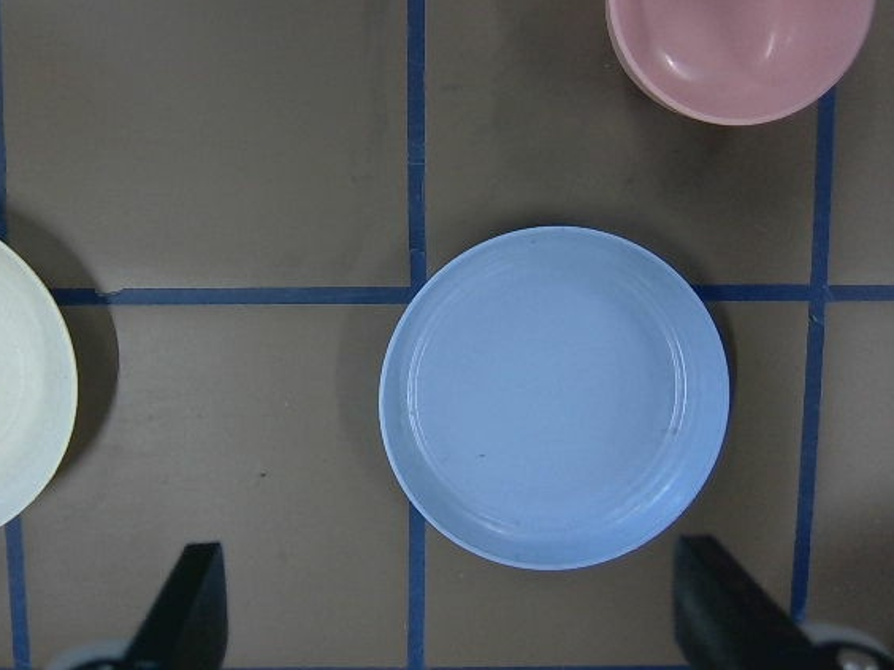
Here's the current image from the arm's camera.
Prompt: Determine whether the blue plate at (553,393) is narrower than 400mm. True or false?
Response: True.

